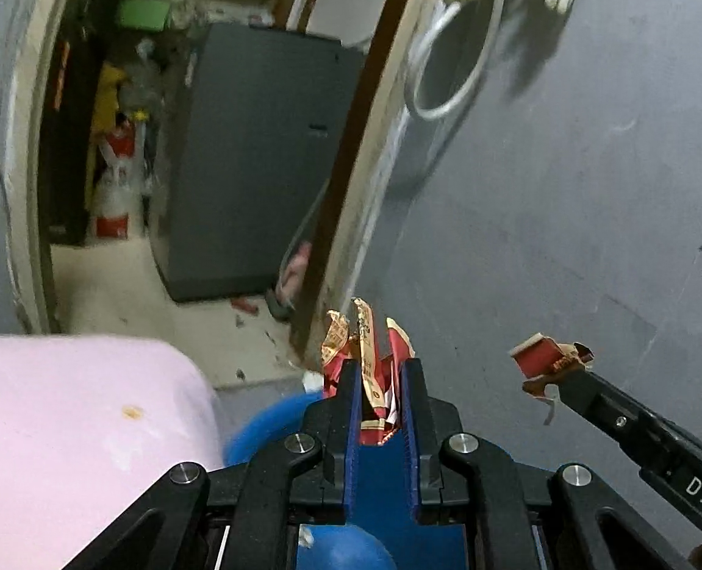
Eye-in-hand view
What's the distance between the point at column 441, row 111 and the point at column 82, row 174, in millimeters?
1272 mm
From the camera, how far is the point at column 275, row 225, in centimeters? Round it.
115 cm
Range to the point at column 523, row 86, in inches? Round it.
23 in
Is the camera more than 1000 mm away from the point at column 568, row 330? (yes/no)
no
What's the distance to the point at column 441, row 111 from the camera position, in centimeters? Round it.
66 cm
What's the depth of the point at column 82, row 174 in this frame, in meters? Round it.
1.09 m
